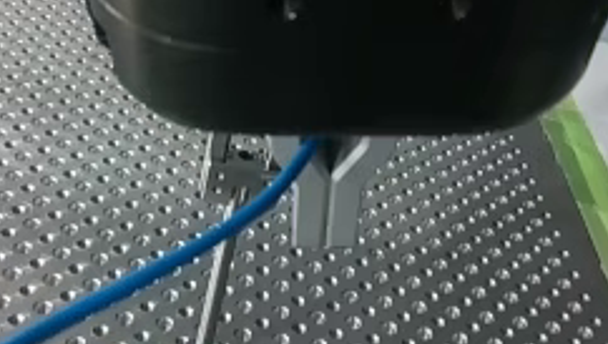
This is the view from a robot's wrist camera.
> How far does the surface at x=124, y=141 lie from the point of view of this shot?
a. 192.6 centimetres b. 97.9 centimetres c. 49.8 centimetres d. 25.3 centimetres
c. 49.8 centimetres
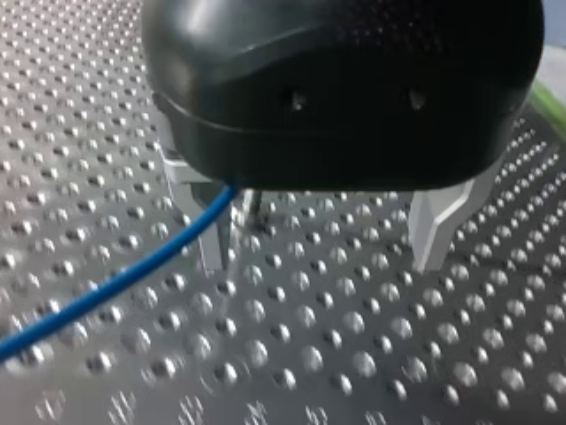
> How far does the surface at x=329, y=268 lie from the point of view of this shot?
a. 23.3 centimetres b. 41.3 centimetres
a. 23.3 centimetres
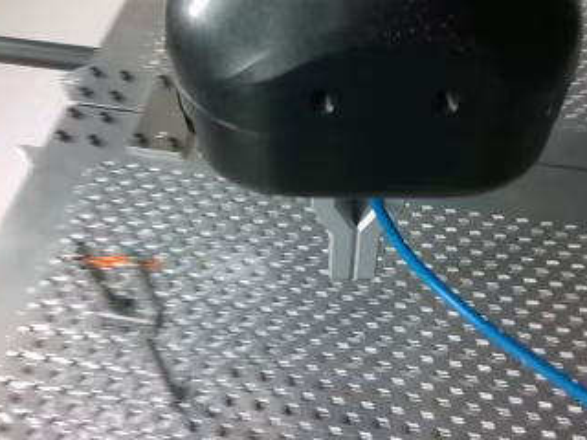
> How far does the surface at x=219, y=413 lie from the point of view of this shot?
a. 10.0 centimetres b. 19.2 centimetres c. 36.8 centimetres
c. 36.8 centimetres
